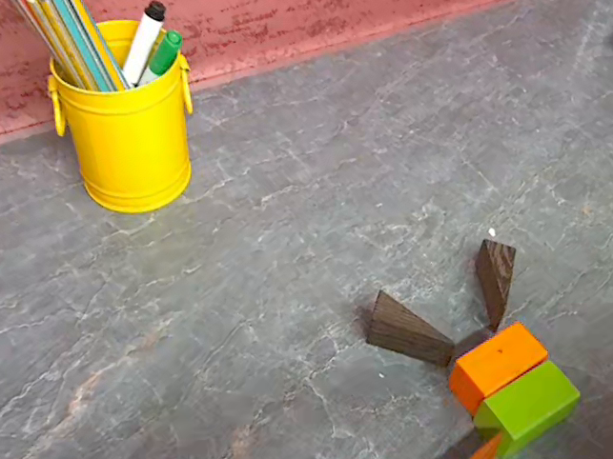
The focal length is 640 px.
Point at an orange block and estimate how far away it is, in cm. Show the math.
Location: (498, 360)
Edge pixels: (453, 394), (533, 335)
Apparent size = √((533 − 453)² + (394 − 335)²) = 99 px
Actual size ≈ 6.8 cm
Distance = focal length × actual size ÷ apparent size = 640 × 6.8 ÷ 99 = 44.0 cm
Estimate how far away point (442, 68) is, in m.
0.704
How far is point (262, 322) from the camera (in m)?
0.478
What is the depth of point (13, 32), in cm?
56.2
